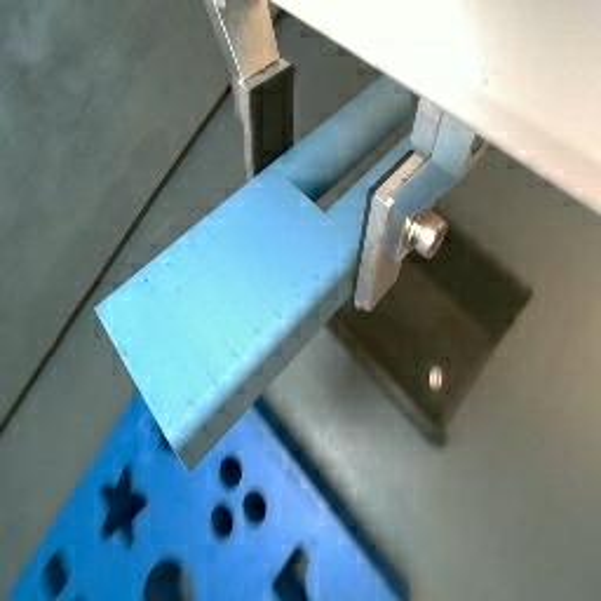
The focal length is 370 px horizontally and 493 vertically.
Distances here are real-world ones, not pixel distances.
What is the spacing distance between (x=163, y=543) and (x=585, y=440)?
1.018 feet

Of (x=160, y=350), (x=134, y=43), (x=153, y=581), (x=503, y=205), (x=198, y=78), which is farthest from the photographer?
(x=198, y=78)

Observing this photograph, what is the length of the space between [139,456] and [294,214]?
0.23 metres

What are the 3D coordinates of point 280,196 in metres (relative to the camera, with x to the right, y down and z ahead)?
(-0.005, -0.032, 0.148)

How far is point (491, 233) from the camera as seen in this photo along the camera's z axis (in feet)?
0.98

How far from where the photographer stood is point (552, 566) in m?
0.25

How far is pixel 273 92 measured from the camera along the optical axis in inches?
5.89

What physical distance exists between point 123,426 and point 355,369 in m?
0.20

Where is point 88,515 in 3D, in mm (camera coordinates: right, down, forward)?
(-167, 129, 295)

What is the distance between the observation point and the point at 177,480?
0.918ft

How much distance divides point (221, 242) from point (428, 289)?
0.21 metres

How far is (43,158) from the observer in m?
0.35

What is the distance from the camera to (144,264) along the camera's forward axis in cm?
38.9

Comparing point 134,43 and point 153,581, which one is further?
point 134,43

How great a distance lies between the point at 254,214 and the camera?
143 mm

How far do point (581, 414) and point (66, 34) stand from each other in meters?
0.49

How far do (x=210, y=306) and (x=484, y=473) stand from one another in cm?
24.1

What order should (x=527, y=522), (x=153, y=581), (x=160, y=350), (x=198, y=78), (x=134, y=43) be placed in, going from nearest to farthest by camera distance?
(x=160, y=350)
(x=527, y=522)
(x=153, y=581)
(x=134, y=43)
(x=198, y=78)

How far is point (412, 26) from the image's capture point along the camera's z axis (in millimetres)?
67

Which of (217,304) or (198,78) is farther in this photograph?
(198,78)

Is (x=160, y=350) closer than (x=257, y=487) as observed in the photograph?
Yes

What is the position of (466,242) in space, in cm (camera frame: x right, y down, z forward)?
(12.7, -3.3, 26.9)

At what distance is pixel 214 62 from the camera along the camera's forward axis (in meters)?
0.39
